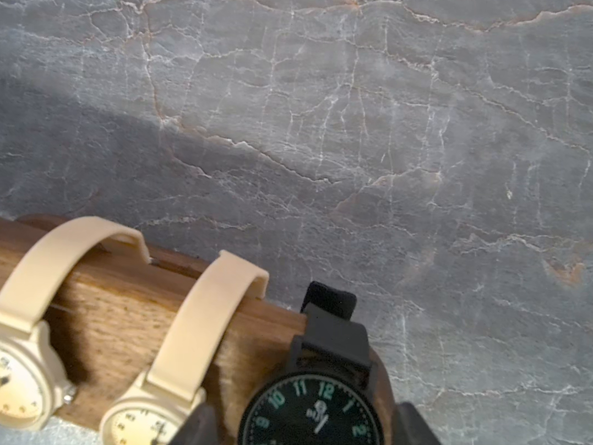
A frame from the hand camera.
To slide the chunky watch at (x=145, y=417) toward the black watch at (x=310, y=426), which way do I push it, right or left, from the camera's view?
right
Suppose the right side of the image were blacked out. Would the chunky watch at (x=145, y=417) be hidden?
no
